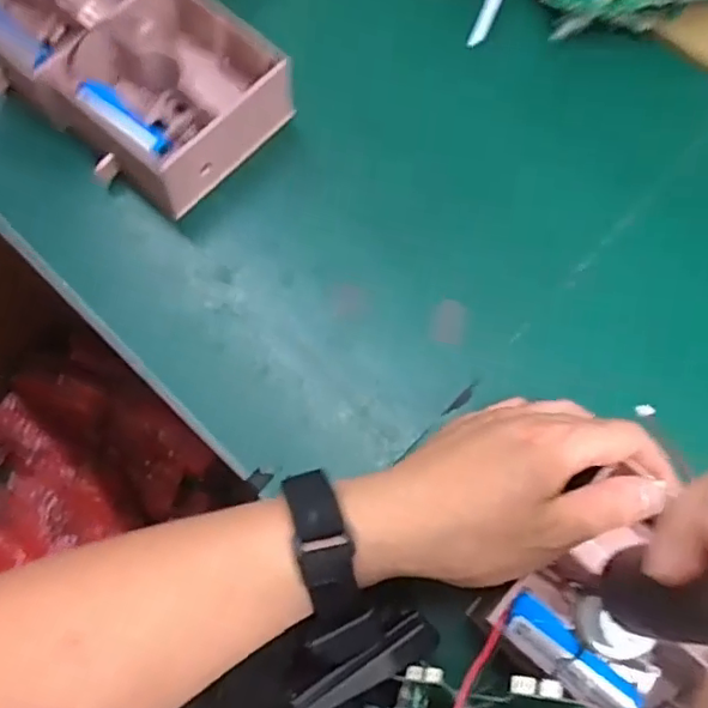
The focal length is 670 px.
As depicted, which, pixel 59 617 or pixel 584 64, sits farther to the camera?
pixel 584 64

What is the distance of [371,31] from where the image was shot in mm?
469

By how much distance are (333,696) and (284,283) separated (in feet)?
0.71

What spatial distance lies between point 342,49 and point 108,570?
36.6 centimetres

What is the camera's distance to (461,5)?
0.47 meters

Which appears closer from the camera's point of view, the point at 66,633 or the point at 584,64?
the point at 66,633

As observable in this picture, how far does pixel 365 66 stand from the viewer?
0.46 meters

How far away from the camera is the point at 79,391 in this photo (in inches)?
39.37

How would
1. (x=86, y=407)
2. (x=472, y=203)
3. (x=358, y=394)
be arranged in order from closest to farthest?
(x=358, y=394)
(x=472, y=203)
(x=86, y=407)

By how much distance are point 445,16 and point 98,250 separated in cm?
28.8

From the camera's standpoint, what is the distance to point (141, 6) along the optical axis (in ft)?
1.27

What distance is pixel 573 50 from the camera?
461 mm

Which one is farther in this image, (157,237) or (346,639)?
(157,237)

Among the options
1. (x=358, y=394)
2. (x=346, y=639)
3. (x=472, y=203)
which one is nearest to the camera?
(x=346, y=639)

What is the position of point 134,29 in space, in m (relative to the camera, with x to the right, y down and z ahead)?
(-0.129, -0.191, 0.388)

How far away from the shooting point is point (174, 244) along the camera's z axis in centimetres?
39.6

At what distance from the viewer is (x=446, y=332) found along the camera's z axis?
0.40 meters

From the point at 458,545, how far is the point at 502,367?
13.5 centimetres

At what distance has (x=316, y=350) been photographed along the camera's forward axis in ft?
1.25

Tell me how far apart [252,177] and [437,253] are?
12.6 cm

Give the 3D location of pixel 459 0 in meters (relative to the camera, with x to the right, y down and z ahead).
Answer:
(0.074, -0.247, 0.470)

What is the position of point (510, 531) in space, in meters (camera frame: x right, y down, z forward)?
(0.066, 0.075, 0.287)

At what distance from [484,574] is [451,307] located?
16.9 centimetres
